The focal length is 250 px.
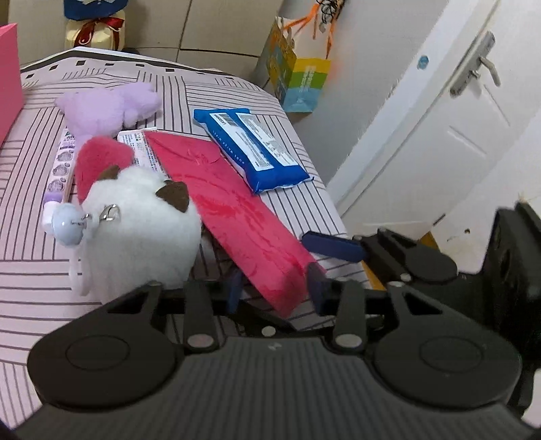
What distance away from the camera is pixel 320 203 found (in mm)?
263

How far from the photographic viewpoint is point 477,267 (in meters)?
1.001

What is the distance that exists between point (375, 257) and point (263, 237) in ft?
0.272

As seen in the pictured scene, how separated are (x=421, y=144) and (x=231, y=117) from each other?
59.5 cm

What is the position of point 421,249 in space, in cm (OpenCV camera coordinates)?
(11.3, 3.1, 16.6)

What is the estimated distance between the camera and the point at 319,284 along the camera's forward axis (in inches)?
4.38

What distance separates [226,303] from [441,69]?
627 mm

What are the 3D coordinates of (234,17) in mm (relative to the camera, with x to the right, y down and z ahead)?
(-141, -706, 730)

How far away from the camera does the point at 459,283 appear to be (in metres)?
0.128

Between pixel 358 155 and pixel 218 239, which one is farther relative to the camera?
pixel 358 155

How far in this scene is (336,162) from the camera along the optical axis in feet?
2.094

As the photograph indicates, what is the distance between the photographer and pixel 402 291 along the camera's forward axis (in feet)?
0.289

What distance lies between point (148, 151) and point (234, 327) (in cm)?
14.9

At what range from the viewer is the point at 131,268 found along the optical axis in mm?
102

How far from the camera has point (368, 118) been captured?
52.7 centimetres

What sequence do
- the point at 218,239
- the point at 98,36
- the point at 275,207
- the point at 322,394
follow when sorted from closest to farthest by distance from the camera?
the point at 322,394 → the point at 218,239 → the point at 275,207 → the point at 98,36

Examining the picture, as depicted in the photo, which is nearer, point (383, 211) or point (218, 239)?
point (218, 239)
